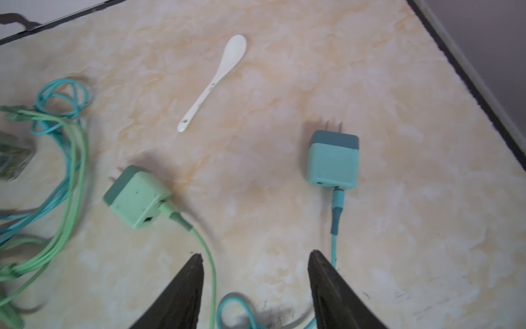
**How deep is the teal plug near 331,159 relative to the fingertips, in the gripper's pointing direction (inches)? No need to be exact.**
roughly 3in

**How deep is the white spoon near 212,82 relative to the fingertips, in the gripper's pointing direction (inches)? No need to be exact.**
roughly 7in

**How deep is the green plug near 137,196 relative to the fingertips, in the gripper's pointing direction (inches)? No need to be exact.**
roughly 3in

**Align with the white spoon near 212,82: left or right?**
left

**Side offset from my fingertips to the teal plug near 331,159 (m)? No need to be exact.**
0.07m to the right

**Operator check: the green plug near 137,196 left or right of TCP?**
left

